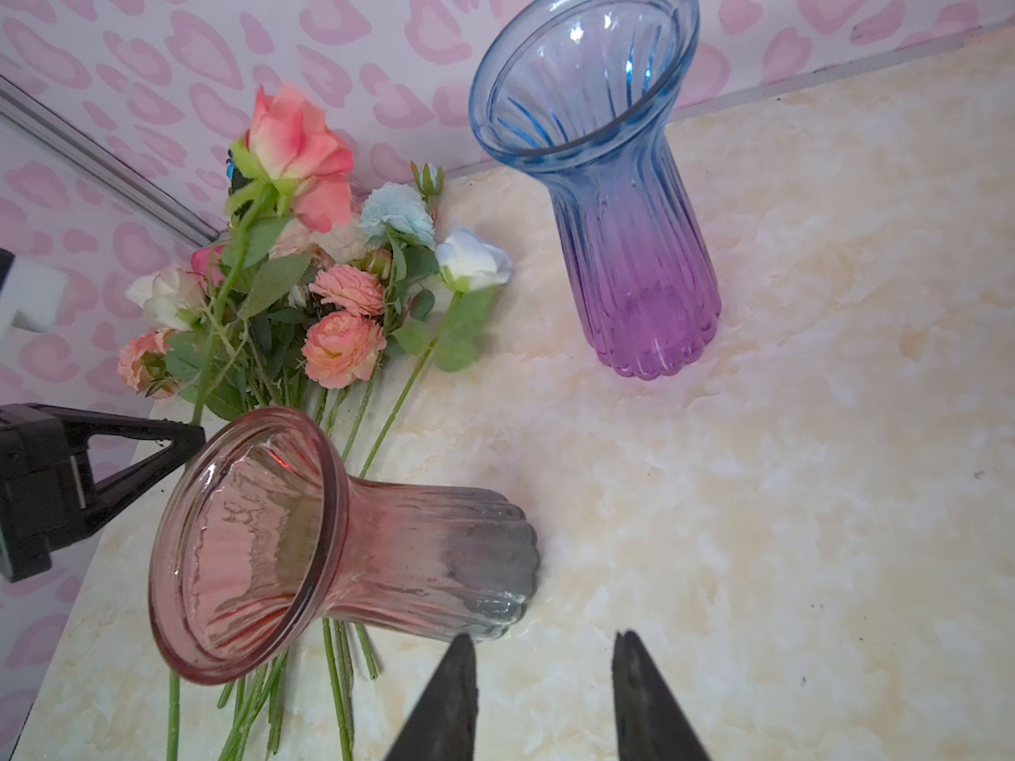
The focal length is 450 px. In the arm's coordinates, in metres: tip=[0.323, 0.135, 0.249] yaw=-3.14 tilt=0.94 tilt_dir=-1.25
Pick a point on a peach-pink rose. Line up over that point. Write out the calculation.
Peach-pink rose: pixel (342, 343)
Where the gripper would land: (677, 623)
Error right in the picture ≈ -0.265 m
Error up in the picture ≈ 0.221 m
Picture right, in the arm's axes = (cos(yaw), sin(yaw)) = (cos(-3.14), sin(-3.14)) = (-1.000, -0.002)
Picture up, in the arm's axes = (-sin(yaw), cos(yaw)) = (0.002, -1.000)
Move = error right × picture right + error up × picture up = -0.265 × (-1.000, -0.002) + 0.221 × (0.002, -1.000) = (0.265, -0.220) m
Target = tip + move = (0.323, 0.135) + (0.265, -0.220) = (0.588, -0.085) m
Distance to move = √(0.265² + (-0.220)²) = 0.344 m
Lined up before the move (within 0.02 m)? 0.344 ≥ 0.02, so no
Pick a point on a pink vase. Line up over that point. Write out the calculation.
Pink vase: pixel (285, 543)
Where the gripper would land: (677, 623)
Error right in the picture ≈ -0.163 m
Error up in the picture ≈ 0.038 m
Picture right, in the arm's axes = (cos(yaw), sin(yaw)) = (cos(-3.14), sin(-3.14)) = (-1.000, -0.002)
Picture up, in the arm's axes = (-sin(yaw), cos(yaw)) = (0.002, -1.000)
Move = error right × picture right + error up × picture up = -0.163 × (-1.000, -0.002) + 0.038 × (0.002, -1.000) = (0.163, -0.038) m
Target = tip + move = (0.323, 0.135) + (0.163, -0.038) = (0.486, 0.097) m
Distance to move = √(0.163² + (-0.038)²) = 0.167 m
Lined up before the move (within 0.02 m)? 0.167 ≥ 0.02, so no
